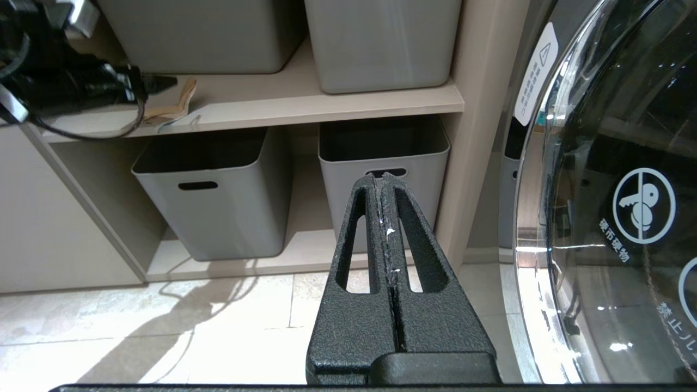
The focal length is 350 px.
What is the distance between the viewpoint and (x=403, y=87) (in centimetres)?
61.7

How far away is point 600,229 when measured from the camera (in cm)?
28.2

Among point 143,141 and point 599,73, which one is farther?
point 143,141

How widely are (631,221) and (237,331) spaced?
2.479ft

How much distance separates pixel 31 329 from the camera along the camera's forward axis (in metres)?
0.809

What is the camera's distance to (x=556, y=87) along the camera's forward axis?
1.060 feet

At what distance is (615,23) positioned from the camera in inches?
10.34

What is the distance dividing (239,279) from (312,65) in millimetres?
540

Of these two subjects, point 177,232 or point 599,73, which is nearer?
point 599,73

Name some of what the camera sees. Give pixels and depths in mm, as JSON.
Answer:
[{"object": "dark washer door", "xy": [615, 207], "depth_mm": 263}, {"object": "round no-key sign", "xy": [644, 205], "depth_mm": 237}, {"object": "white triangle-warning sticker", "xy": [536, 73], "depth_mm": 342}]

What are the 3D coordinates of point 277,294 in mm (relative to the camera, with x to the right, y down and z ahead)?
(-174, 235, 846)

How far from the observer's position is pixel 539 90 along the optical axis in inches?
13.18

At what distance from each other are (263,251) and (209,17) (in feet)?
1.679

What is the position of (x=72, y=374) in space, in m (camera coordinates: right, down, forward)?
(-0.582, 0.374, 0.728)

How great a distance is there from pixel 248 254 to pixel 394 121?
1.771ft

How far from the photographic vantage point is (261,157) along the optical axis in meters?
0.696

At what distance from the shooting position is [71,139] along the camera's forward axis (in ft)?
1.890
